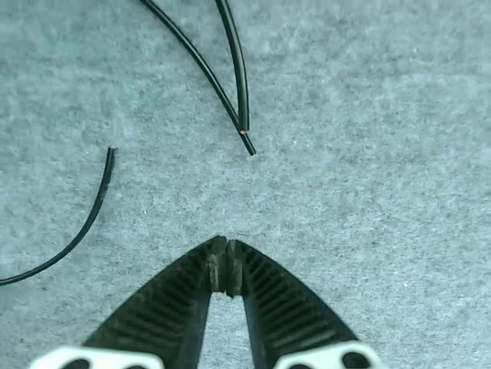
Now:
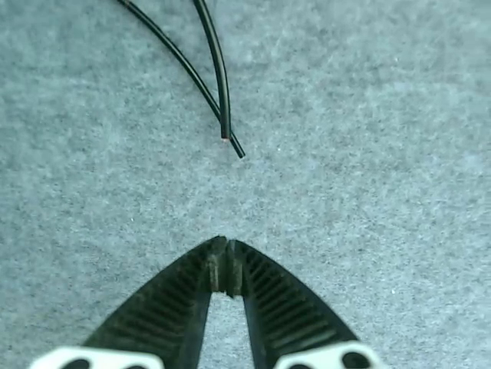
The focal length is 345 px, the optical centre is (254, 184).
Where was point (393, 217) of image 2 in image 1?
[408, 210]
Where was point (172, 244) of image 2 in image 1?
[185, 237]
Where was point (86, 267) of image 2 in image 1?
[98, 261]
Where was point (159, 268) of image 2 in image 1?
[171, 261]
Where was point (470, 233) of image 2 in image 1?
[485, 226]
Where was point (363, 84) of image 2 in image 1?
[381, 76]
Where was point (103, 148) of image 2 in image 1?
[117, 141]
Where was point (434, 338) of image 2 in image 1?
[445, 331]
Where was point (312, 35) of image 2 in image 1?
[331, 26]
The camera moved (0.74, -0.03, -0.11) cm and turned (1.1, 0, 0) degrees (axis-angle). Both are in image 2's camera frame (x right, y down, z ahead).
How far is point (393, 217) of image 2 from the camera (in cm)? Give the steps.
Same point in image 1: (408, 210)
Lens distortion: small
Without the rotation = (408, 210) rotated by (-1.1, 0, 0) degrees = (408, 217)
Disparity in x = 408 - 393 = 15 px
Pixels from centre = 408 - 254 = 154 px
Depth = (focal length × move right - pixels from centre × move ahead) / disparity = (345 × 0.74 - 154 × (-0.11)) / 15 = (255.3 - (-16.94)) / 15 = 272.24 / 15 = 18.1 cm
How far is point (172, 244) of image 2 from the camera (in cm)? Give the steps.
Same point in image 1: (185, 237)
Lens distortion: small
Without the rotation = (185, 237) rotated by (-1.1, 0, 0) degrees = (185, 244)
Disparity in x = 185 - 172 = 13 px
Pixels from centre = 185 - 254 = -69 px
Depth = (focal length × move right - pixels from centre × move ahead) / disparity = (345 × 0.74 - (-69) × (-0.11)) / 13 = (255.3 - 7.59) / 13 = 247.71 / 13 = 19.1 cm
